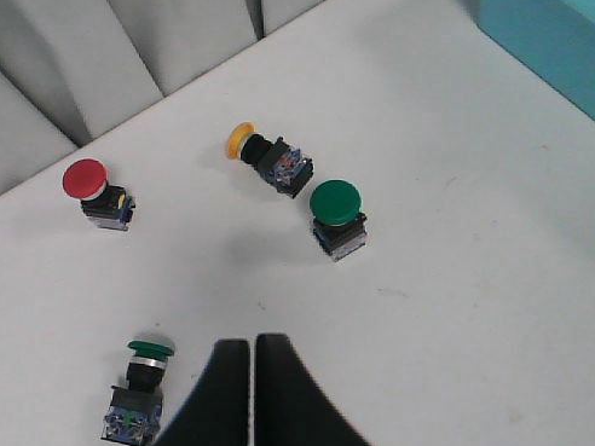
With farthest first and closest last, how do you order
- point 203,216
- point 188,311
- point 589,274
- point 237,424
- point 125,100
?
point 125,100
point 203,216
point 188,311
point 589,274
point 237,424

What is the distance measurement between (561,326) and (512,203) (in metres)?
0.108

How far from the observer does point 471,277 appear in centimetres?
48.5

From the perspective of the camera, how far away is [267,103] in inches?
23.44

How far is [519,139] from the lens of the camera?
20.97 inches

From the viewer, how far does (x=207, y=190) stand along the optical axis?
1.842ft

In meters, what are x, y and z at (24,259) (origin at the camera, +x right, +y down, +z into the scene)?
(-0.262, 0.035, 0.560)

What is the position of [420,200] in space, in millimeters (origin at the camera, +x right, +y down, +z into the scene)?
(106, -20, 522)

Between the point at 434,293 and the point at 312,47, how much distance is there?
29.0cm

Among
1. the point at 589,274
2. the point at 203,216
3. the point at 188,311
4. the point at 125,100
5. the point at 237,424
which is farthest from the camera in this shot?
the point at 125,100

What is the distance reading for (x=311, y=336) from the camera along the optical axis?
1.589ft

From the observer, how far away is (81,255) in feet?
1.809

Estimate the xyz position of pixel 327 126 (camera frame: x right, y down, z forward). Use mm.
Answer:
(28, -93, 572)

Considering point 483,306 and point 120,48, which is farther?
point 120,48

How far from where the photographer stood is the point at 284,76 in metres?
0.607

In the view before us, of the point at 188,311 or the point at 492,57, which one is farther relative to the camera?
the point at 492,57

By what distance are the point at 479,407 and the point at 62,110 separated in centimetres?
45.9

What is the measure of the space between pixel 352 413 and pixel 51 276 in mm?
303

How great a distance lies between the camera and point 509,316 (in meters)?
0.467

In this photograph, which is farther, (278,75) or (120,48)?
(278,75)

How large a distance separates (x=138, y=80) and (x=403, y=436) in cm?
40.6

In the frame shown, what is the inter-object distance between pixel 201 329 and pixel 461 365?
0.691 feet

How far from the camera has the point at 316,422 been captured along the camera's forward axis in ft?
0.266
